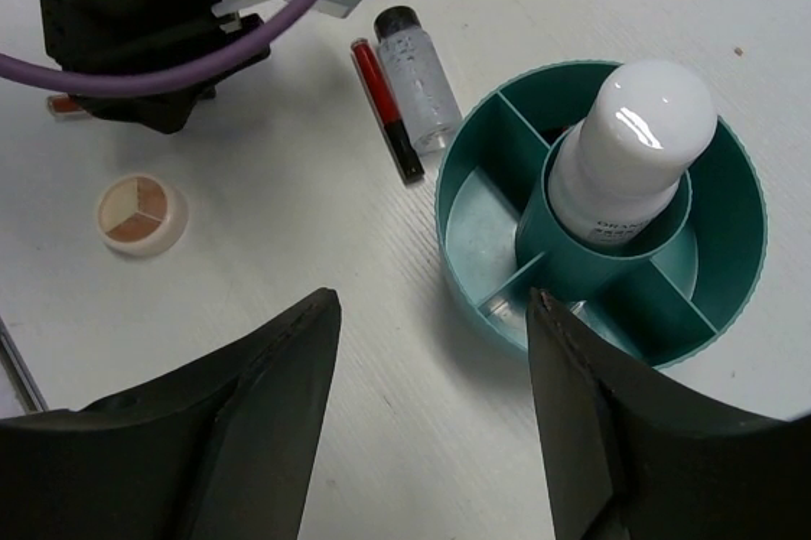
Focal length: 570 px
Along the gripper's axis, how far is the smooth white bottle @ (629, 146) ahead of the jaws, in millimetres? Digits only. 44
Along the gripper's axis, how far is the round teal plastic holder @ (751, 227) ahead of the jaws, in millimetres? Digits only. 89
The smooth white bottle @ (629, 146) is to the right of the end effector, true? Yes.
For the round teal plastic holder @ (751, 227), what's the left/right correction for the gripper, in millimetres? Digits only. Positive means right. 142
